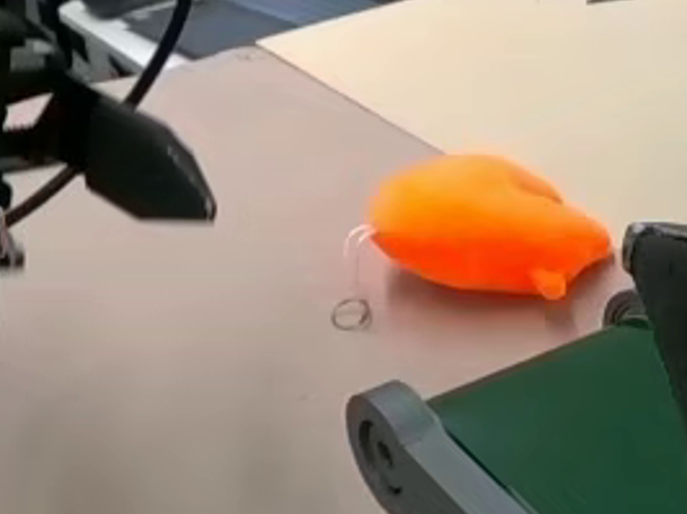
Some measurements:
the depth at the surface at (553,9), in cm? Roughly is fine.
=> 75 centimeters
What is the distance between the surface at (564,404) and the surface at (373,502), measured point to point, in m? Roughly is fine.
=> 0.08 meters
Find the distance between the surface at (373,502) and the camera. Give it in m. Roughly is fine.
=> 0.34 meters
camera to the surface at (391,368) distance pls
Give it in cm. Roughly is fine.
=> 40 centimeters
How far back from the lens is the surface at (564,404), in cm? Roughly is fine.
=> 30 centimeters
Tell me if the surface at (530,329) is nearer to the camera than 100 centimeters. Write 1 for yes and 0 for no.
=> 1
